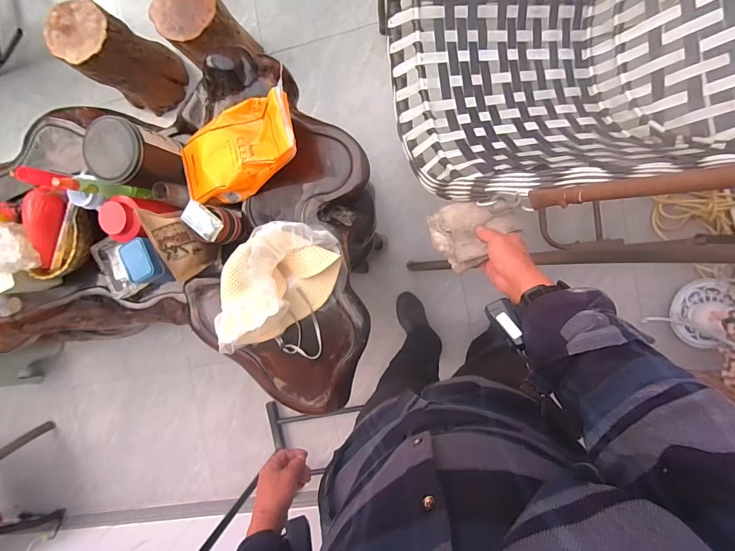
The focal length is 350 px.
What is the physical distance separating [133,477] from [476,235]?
6.048 feet

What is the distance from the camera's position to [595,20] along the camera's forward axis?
82.5 cm

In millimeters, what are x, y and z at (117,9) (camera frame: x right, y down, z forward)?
(-1047, -1118, 1477)

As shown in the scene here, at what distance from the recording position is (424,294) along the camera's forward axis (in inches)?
53.15

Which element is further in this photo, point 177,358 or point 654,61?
point 177,358

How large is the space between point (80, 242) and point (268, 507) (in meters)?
0.760

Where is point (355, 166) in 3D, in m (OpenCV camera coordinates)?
(-0.025, -0.230, 0.740)

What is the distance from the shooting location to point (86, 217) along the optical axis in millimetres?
847

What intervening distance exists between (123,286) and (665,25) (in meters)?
1.366

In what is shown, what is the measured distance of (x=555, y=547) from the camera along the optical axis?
19.6cm

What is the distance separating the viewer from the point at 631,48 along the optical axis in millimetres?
784

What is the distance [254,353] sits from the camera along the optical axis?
30.52 inches

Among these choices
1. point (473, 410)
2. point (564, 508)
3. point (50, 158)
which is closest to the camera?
point (564, 508)

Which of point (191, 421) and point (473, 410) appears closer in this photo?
point (473, 410)

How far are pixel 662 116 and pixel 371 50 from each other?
3.227ft

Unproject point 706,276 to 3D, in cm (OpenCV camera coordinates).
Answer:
(114.5, 0.3, 118.7)

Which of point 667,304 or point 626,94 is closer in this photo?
point 626,94

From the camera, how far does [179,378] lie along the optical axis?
4.980 feet

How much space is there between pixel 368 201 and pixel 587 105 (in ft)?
1.878

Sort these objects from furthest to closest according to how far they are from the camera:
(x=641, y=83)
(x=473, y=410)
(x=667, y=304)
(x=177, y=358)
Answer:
(x=177, y=358), (x=667, y=304), (x=641, y=83), (x=473, y=410)

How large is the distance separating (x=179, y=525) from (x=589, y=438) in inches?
62.22

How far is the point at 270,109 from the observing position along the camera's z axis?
2.192ft

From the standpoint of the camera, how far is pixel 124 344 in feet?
4.797
